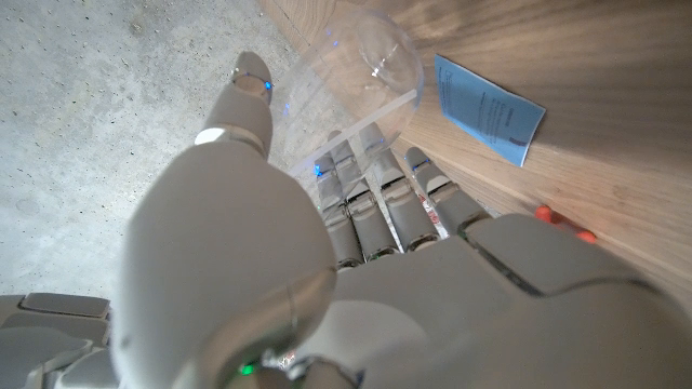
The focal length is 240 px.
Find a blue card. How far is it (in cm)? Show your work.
Location: (495, 115)
Edge pixels: (438, 90), (531, 137)
Size in pixels = sqrt((531 - 438)^2 + (137 - 90)^2) = 104 px
Real size: about 7.4 cm
Depth = focal length * real size / size in pixels = 240 * 7.4 / 104 = 17.1 cm
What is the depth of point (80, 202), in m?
0.703
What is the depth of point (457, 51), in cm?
14.7
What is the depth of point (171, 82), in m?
0.641
